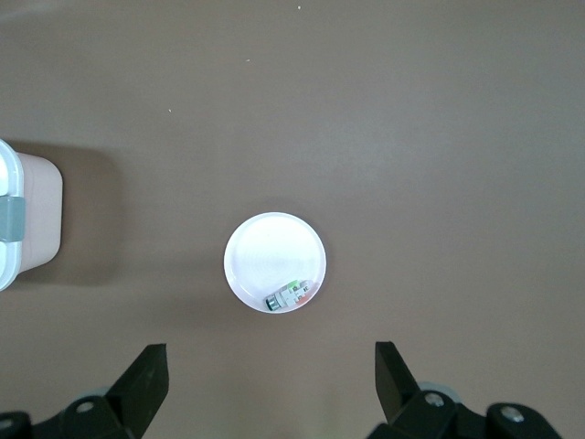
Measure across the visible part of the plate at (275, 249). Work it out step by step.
Actual size ≈ 18.5 cm
Edge pixels: (224, 262), (325, 262)
Size in the image = 325 − 224 = 101 px
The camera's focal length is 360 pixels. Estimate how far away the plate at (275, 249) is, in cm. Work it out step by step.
Distance = focal length × actual size ÷ size in the image = 360 × 18.5 ÷ 101 = 65.9 cm
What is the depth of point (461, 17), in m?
0.621
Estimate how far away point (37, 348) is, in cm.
67.6
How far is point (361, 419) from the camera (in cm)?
67.8
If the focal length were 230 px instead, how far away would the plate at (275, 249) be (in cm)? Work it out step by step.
Distance = focal length × actual size ÷ size in the image = 230 × 18.5 ÷ 101 = 42.1 cm
